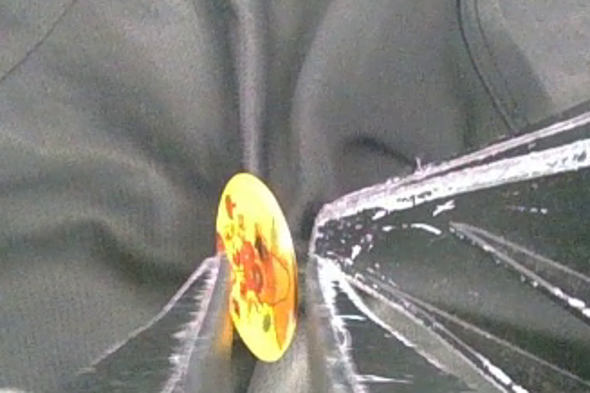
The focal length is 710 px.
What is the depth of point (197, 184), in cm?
18.5
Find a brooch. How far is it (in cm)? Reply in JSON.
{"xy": [257, 265], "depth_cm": 15.7}
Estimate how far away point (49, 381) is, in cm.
17.3
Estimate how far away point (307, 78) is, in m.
0.196
